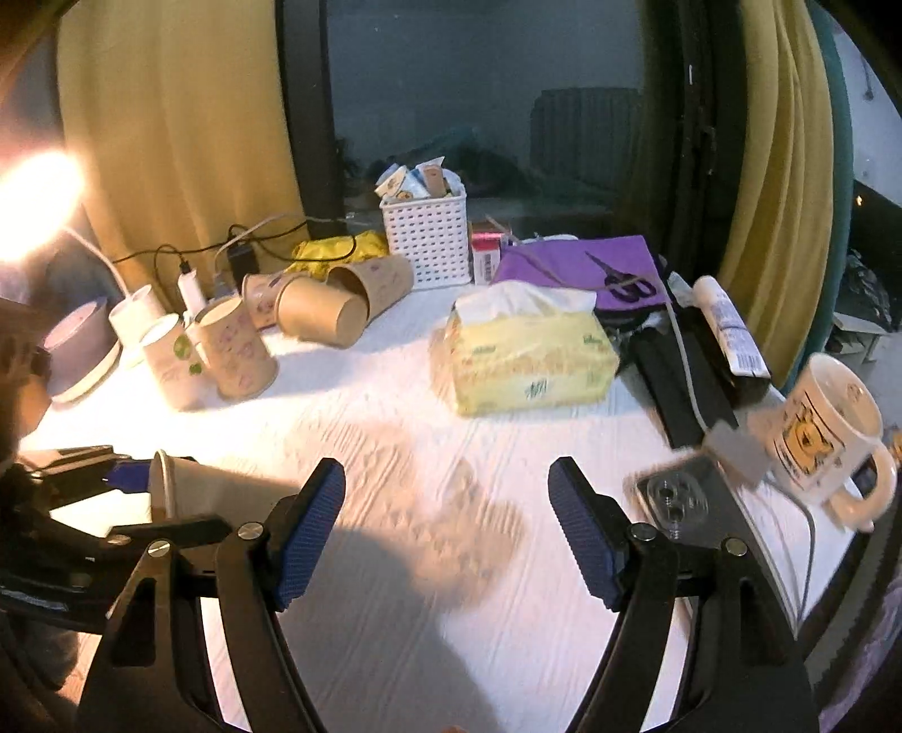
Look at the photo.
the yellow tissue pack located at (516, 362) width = 6.7 cm.
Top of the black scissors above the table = 3.6 cm.
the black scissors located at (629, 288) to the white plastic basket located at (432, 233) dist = 23.3 cm.
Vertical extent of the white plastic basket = 10.4 cm.
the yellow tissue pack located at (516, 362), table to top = 5.8 cm.
